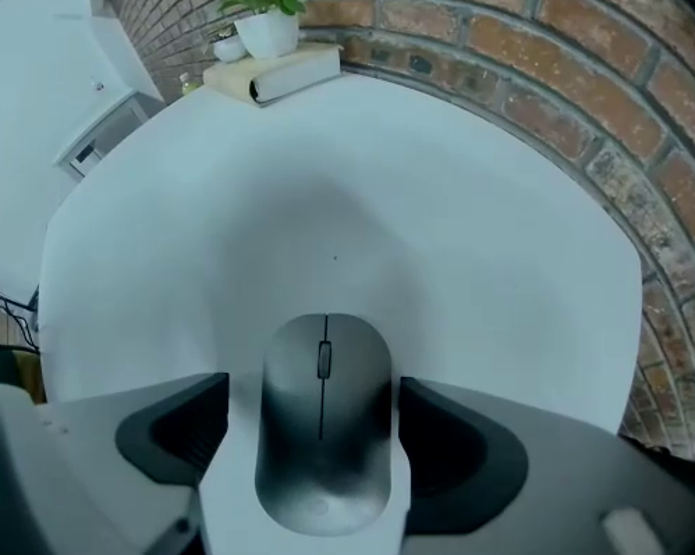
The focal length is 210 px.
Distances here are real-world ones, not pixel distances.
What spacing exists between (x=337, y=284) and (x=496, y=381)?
110 millimetres

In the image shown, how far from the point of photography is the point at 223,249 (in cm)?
13.6

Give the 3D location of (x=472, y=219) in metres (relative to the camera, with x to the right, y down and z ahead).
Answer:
(0.094, -0.043, 0.147)

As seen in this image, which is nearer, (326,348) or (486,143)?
(326,348)

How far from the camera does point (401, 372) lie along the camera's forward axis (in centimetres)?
10.7

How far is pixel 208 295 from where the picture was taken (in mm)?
122

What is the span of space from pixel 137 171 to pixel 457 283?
39.1 cm

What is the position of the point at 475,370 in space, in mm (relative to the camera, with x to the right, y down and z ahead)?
(74, 52, 107)

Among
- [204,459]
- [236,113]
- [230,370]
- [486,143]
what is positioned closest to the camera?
[204,459]

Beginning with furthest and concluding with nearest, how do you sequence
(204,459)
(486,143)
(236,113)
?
(236,113) > (486,143) > (204,459)

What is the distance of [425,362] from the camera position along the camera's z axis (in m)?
0.109

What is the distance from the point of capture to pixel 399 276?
0.421ft

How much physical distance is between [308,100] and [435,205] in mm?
218

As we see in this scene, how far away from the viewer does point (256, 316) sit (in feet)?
0.386

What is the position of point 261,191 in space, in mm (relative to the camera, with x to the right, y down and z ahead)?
(-70, -72, 157)

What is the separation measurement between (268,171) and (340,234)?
0.095 m

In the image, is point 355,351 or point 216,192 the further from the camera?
point 216,192

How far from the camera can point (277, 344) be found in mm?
91

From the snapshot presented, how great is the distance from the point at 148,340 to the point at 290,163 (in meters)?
0.186

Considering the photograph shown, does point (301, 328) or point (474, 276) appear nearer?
point (301, 328)

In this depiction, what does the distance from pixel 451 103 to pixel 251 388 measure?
0.370 meters

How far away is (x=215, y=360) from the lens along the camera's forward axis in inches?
4.17

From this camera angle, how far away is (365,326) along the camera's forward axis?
0.354 ft
